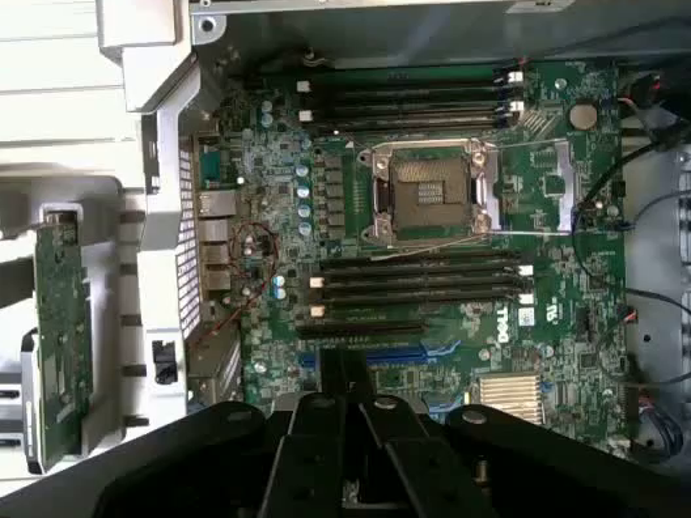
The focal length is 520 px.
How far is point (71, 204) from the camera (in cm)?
34.9
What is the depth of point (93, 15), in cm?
38.9
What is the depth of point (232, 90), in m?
0.372
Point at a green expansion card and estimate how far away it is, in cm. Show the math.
Pixel: (58, 377)
Opposite edges: (57, 213), (57, 461)
Apparent size = 461 - 213 = 248 px
Physical size ~ 16.2 cm
Distance from the camera = focal length * physical size / apparent size = 520 * 16.2 / 248 = 34.0 cm
